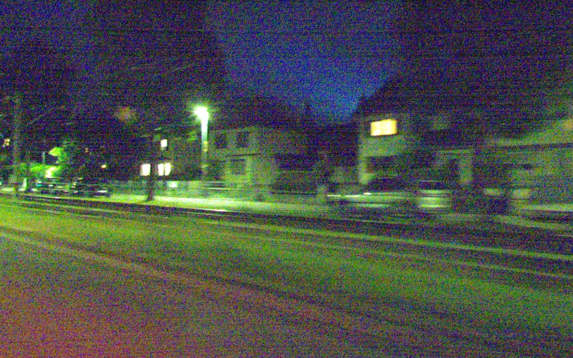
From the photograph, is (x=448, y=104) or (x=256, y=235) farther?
(x=448, y=104)

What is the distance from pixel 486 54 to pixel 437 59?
151 cm

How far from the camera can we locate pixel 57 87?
41.2 metres

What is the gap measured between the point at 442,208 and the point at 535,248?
4953mm

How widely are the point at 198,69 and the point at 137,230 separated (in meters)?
21.4

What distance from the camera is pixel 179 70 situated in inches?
1036

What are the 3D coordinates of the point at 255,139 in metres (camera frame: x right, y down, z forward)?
(-2.90, -3.71, 45.84)

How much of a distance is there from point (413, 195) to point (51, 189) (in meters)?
31.2

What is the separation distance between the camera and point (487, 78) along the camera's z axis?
13767mm

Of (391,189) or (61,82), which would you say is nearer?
(391,189)

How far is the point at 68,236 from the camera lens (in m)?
9.93

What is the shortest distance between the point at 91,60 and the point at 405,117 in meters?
20.5

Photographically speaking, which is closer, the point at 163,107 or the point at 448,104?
the point at 448,104

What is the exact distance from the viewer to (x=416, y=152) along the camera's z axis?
93.9 feet

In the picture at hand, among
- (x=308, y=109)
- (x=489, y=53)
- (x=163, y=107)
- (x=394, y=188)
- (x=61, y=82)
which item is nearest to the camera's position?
(x=489, y=53)

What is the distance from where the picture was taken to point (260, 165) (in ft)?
151

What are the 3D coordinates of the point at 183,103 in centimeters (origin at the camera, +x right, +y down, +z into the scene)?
(-548, -392, 2559)

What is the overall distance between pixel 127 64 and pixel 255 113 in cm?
2417

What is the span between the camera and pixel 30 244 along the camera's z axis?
381 inches

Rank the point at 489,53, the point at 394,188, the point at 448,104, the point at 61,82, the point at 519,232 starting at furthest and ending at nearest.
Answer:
the point at 61,82, the point at 394,188, the point at 448,104, the point at 489,53, the point at 519,232

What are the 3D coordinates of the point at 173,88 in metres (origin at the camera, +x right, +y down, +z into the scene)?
(-5.96, -4.68, 25.52)

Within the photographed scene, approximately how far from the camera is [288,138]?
160 ft

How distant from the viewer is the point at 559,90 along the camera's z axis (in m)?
13.2
